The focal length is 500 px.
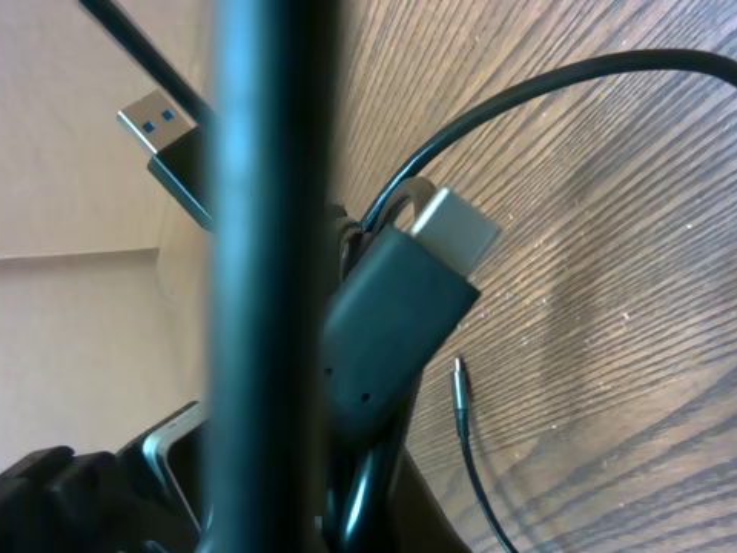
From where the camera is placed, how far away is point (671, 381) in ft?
0.615

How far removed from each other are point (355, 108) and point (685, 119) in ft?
0.683

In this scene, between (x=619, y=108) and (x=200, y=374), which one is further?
(x=200, y=374)

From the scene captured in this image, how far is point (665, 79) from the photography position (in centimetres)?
17.4

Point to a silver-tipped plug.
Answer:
[450, 228]

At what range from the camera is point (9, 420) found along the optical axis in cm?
77.0

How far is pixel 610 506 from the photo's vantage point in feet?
0.711

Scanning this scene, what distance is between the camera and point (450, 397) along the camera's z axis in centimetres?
29.5

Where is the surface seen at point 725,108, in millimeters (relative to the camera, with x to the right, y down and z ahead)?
(116, -55, 160)

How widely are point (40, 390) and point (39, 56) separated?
0.535 metres

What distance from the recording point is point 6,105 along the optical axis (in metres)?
0.572

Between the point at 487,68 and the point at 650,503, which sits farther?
the point at 487,68

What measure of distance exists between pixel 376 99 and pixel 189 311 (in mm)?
592

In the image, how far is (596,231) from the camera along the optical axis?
20.4 cm

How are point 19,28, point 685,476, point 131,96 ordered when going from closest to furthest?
point 685,476 → point 19,28 → point 131,96

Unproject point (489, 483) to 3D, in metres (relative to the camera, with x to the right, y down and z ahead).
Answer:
(0.068, 0.116, 0.278)

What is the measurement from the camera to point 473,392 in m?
0.278

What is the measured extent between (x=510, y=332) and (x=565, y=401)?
0.041 metres

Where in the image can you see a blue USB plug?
[158,119]
